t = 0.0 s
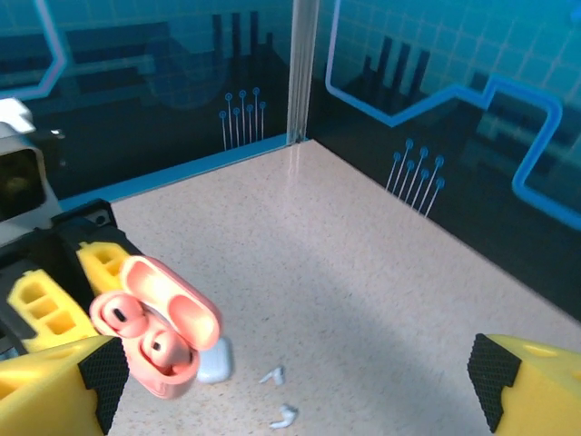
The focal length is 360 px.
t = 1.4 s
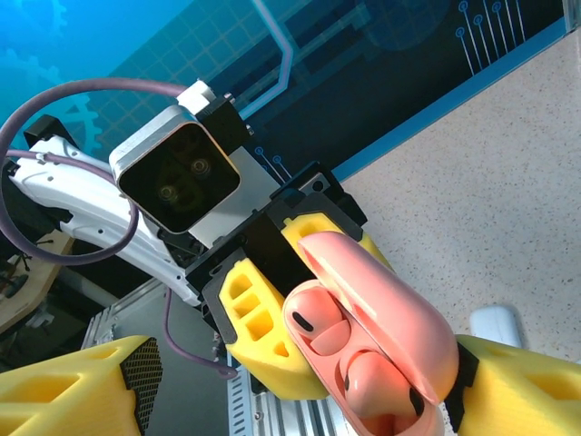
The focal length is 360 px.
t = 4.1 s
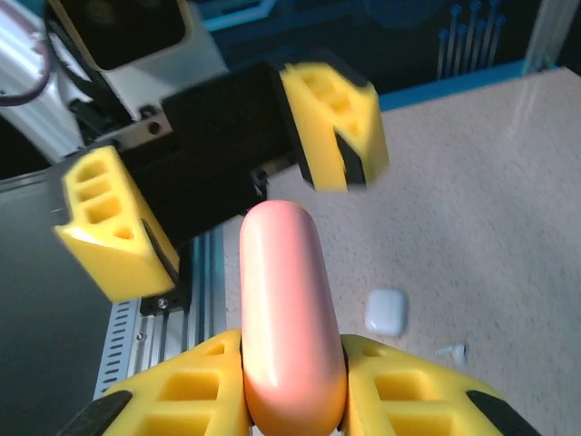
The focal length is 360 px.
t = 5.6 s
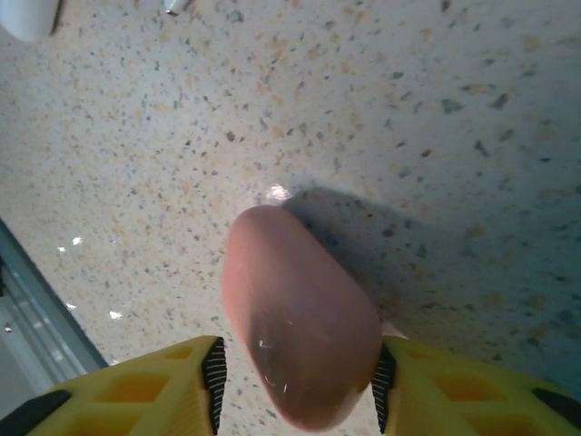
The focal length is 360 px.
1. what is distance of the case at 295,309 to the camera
7.7 centimeters
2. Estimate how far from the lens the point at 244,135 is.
11.8 centimeters
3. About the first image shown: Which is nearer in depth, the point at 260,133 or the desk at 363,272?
the desk at 363,272
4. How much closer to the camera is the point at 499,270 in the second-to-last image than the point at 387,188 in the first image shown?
36.0 centimeters
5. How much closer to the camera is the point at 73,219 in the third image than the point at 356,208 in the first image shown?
63.1 centimeters
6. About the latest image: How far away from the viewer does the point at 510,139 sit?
7.5 centimeters
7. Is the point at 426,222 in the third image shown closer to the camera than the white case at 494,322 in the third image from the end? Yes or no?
no
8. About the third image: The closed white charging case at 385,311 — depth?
42.8 centimeters
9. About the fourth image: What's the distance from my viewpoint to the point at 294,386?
7.7 centimeters
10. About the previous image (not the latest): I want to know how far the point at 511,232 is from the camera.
47.3 centimeters
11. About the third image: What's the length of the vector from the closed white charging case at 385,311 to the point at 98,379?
36.7 centimeters
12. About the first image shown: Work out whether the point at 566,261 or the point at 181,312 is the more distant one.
the point at 566,261
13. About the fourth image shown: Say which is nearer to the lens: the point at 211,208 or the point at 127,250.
the point at 211,208
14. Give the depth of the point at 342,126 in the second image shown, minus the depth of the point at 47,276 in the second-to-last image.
16.2 centimeters
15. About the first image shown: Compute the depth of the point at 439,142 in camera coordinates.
65.4 centimeters
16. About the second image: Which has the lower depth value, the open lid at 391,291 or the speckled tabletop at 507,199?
the open lid
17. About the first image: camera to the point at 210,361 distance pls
45.7 centimeters
